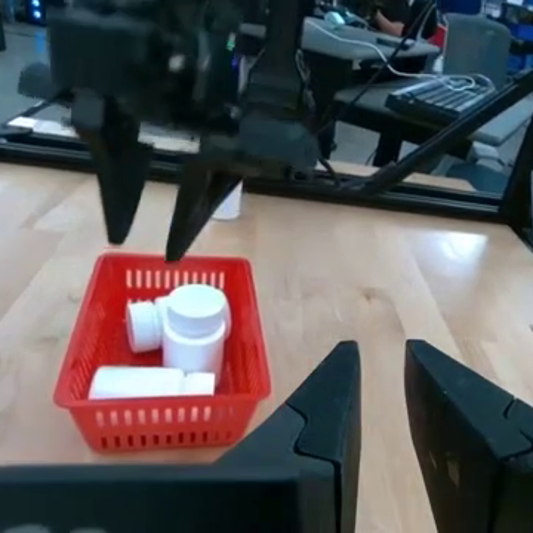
- Before I pick it up, is the round white cap at (197, 302) wider than 1.8 centimetres? Yes or no?
- yes
- Quick check: how far is the round white cap at (197, 302) from the red basket at (184, 421)? Don't use digits.
- seven centimetres
- From this photo, how wide is the red basket at (184, 421)? Don't use digits.
- eleven centimetres
- From this vantage point, how far off is the round white cap at (197, 302)? Don't use digits.
- thirty-one centimetres
